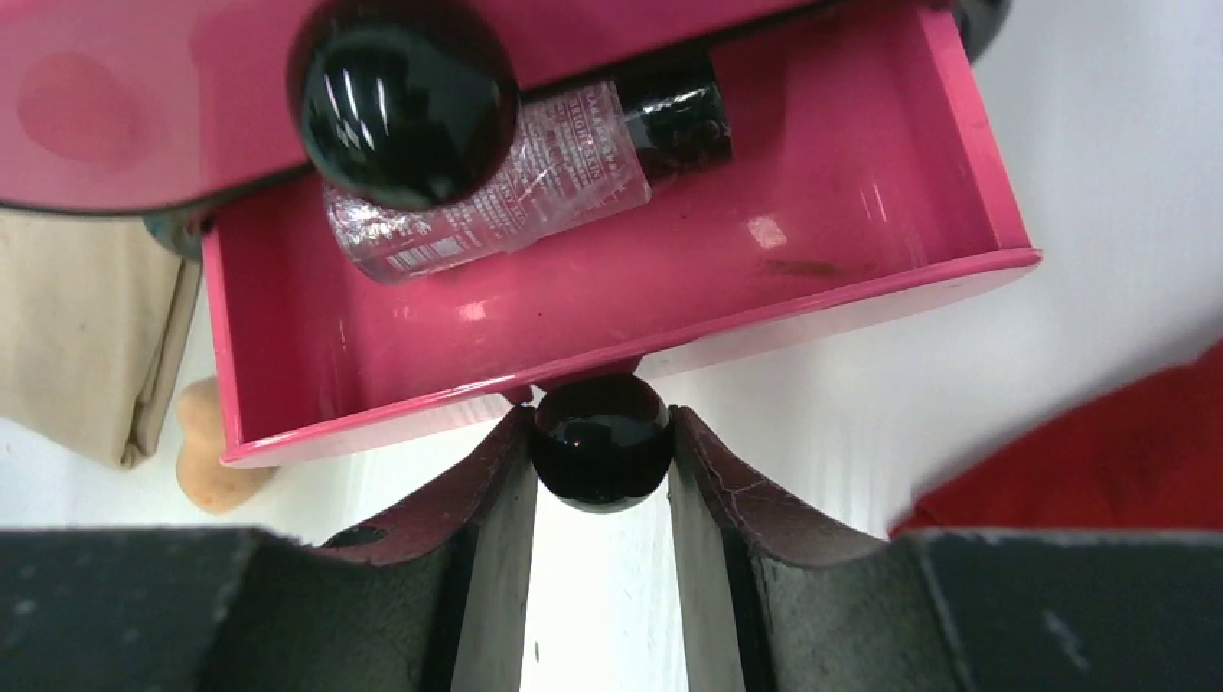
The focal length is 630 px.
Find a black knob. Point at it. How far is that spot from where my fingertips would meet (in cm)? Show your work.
Where the fingertips would meet: pixel (601, 418), depth ≈ 15.0 cm
Black knob: pixel (401, 75), depth ≈ 7.8 cm
Forward = object depth − fingertip depth = 7.8 − 15.0 = -7.2 cm
Right of the fingertips ≈ -2.5 cm
Down from the fingertips ≈ -5.1 cm
Straight-line distance = √(forward² + right² + down²) = √((-7.2)² + (-2.5)² + (-5.1)²) = 9.2 cm
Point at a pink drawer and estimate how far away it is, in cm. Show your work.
Position in the image: (855, 227)
Edge pixels: (214, 328), (990, 131)
Span in the image = √((990 − 214)² + (328 − 131)²) = 801 px
Real span ≈ 17.3 cm
Depth = focal length × real span ÷ span in the image = 630 × 17.3 ÷ 801 = 13.6 cm
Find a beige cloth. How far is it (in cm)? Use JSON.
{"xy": [95, 289], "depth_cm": 27.1}
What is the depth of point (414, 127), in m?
0.08
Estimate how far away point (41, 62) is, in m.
0.09
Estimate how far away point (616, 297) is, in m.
0.16
